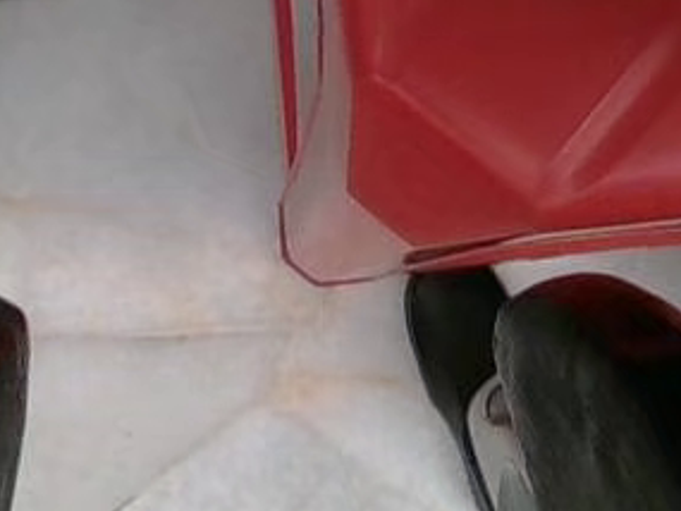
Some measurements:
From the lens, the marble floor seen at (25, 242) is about 0.617 m away.
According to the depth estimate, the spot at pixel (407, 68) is 0.171 m from the camera.
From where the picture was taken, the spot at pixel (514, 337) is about 0.105 m away.
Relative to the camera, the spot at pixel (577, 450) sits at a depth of 0.090 m.
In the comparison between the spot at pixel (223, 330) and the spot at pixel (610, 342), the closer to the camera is the spot at pixel (610, 342).
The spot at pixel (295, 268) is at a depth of 0.617 m.
